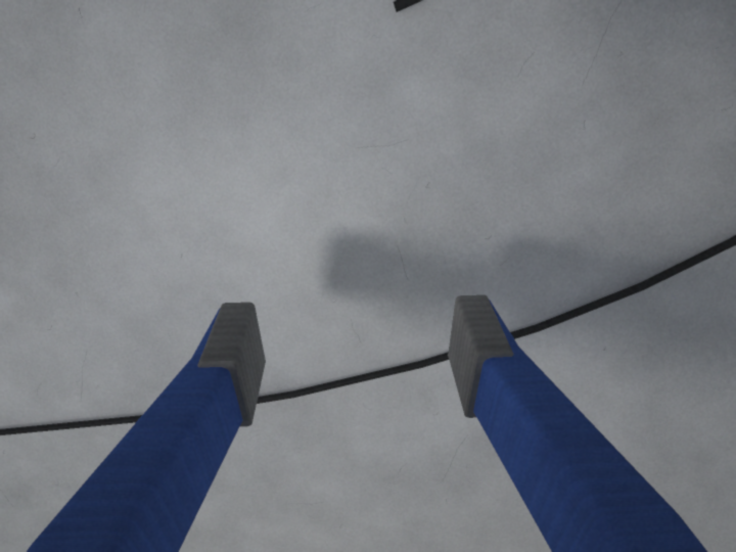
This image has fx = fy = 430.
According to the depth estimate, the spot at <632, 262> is 0.150 m from the camera.
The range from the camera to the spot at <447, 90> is 0.135 m.
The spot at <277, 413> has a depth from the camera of 0.183 m.
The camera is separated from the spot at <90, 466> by 0.202 m.
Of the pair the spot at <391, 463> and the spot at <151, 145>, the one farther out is the spot at <391, 463>.
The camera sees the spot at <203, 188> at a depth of 0.152 m.
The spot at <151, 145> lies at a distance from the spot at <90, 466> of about 0.156 m.
